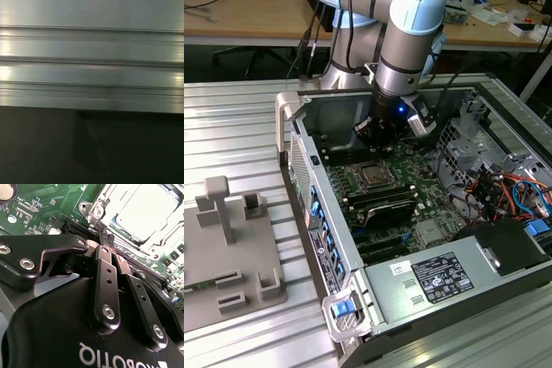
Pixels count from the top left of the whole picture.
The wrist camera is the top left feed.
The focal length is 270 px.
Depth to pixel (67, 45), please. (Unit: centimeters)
It's roughly 21.7 centimeters from the lens.
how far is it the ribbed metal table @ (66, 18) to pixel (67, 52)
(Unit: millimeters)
Straight line: 28 millimeters.
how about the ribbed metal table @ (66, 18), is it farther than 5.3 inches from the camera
yes
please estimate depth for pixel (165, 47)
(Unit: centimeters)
I'd say 22.2 centimeters.
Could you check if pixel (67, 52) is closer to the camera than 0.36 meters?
yes
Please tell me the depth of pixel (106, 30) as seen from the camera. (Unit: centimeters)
I'd say 21.1 centimeters.
